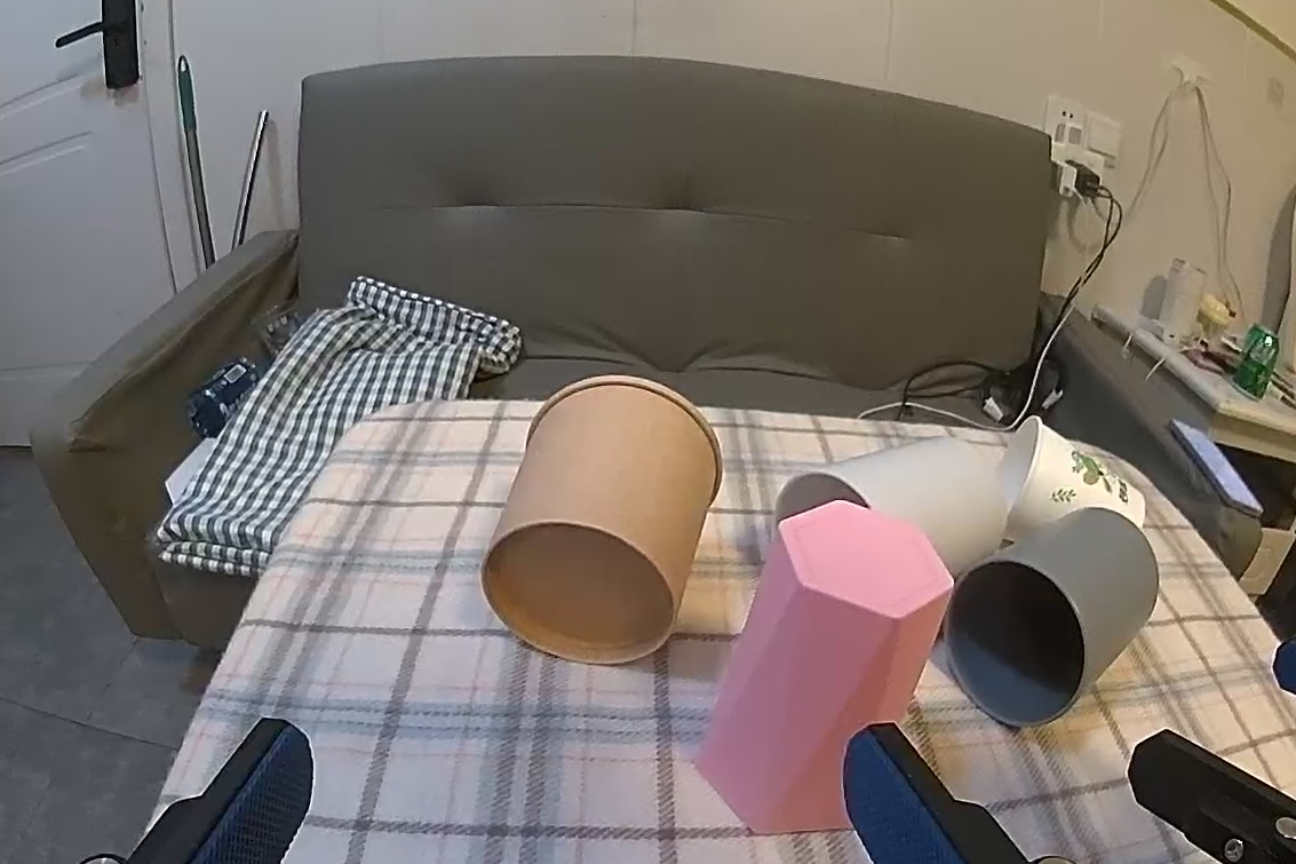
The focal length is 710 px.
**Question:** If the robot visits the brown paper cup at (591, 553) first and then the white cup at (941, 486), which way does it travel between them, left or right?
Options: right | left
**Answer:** right

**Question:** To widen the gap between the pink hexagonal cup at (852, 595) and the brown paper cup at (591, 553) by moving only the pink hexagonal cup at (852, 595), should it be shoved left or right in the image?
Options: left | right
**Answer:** right

